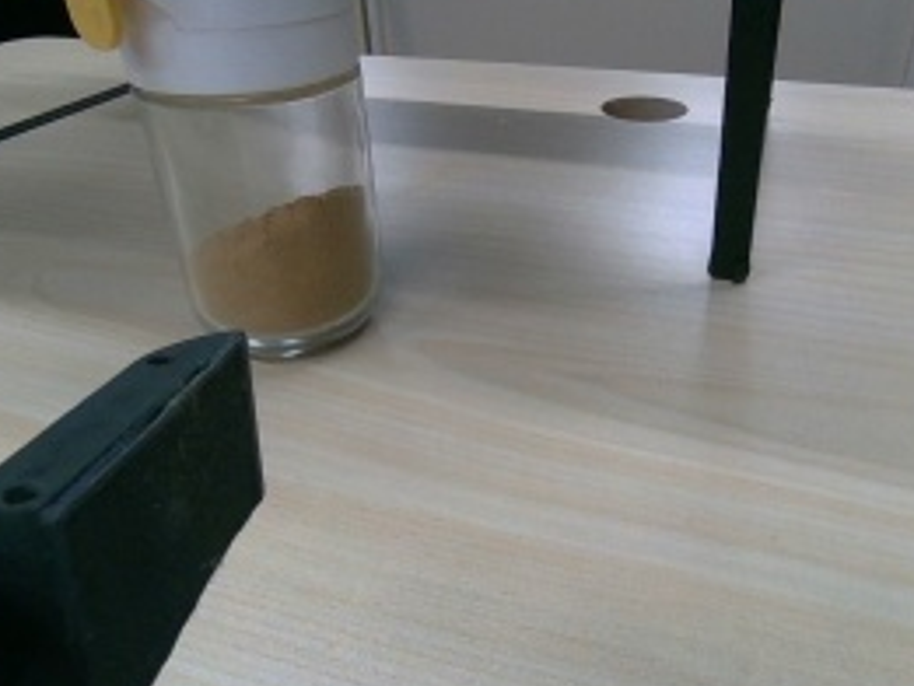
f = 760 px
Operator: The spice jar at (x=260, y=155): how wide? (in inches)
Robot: 2.5 in.
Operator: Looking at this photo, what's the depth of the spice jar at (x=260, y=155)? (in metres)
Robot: 0.227 m.
